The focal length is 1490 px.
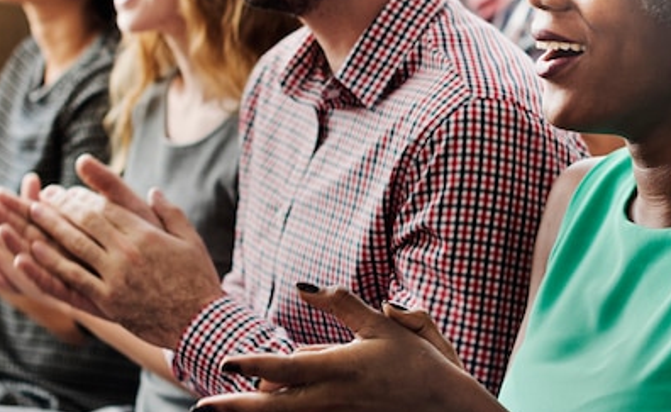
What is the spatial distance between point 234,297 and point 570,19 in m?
0.50

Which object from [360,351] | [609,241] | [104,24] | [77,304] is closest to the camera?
[360,351]

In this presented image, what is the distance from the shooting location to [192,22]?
192cm

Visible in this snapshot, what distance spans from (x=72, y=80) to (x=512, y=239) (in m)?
1.10

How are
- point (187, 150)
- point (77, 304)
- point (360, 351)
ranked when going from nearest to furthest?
point (360, 351), point (77, 304), point (187, 150)

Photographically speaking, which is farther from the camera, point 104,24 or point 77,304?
point 104,24

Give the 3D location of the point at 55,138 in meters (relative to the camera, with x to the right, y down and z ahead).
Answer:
(-0.42, -0.10, 2.26)

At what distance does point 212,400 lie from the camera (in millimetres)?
1094

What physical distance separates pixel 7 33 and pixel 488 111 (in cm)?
150

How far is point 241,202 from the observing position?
1.72m

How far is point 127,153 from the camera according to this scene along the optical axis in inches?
82.0

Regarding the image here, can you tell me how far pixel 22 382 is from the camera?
2.17 metres

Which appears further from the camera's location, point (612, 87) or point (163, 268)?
point (163, 268)

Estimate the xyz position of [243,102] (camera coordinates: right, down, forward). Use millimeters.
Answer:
(-110, -123, 1783)

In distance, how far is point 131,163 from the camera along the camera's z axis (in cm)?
203

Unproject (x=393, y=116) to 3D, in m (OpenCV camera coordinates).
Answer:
(0.06, -0.09, 1.45)

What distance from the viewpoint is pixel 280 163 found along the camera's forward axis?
5.38 ft

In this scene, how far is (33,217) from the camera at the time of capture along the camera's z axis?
1463 mm

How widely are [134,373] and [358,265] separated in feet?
2.48

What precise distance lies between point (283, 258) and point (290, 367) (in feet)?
1.68

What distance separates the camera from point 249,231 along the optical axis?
1663 mm

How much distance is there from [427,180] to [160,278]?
0.26 meters
